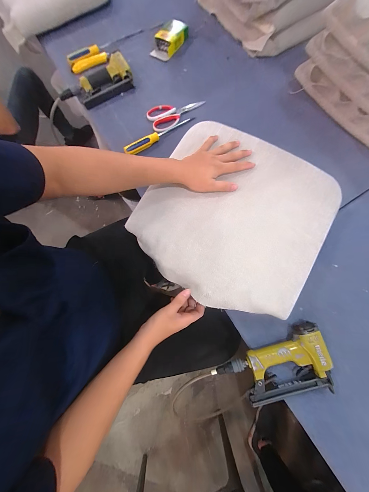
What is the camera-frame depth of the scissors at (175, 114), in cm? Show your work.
Opposite edges: (152, 126), (205, 101)
Physical size parallel to the image plane ≈ 18.7 cm
Size in the image = √((205 - 152)² + (126 - 101)²) = 59 px
Focal length ≈ 190 px
Depth = focal length · physical size / size in the image = 190 · 18.7 / 59 = 60.2 cm
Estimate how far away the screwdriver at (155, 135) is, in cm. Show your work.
Opposite edges: (125, 153), (194, 117)
Physical size parallel to the image plane ≈ 23.3 cm
Size in the image = √((194 - 125)² + (153 - 117)²) = 78 px
Depth = focal length · physical size / size in the image = 190 · 23.3 / 78 = 56.8 cm
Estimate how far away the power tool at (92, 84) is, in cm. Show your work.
Opposite edges: (60, 100), (124, 58)
Physical size parallel to the image plane ≈ 25.5 cm
Size in the image = √((124 - 60)² + (100 - 58)²) = 77 px
Depth = focal length · physical size / size in the image = 190 · 25.5 / 77 = 62.9 cm
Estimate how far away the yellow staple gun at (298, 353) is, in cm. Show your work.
Opposite edges: (250, 367), (329, 353)
Physical size parallel to the image plane ≈ 17.9 cm
Size in the image = √((329 - 250)² + (367 - 353)²) = 80 px
Depth = focal length · physical size / size in the image = 190 · 17.9 / 80 = 42.5 cm
